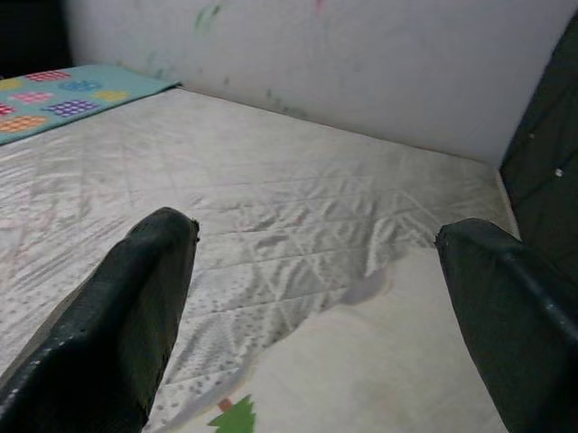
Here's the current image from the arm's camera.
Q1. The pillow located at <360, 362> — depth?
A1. 33 cm

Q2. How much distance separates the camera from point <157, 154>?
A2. 93 cm

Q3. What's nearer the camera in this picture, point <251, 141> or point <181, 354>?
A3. Point <181, 354>

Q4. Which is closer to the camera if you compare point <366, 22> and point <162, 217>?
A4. Point <162, 217>

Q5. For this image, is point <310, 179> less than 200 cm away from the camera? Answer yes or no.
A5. Yes

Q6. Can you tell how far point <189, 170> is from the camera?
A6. 88 cm

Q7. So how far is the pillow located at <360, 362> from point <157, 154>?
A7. 78 cm

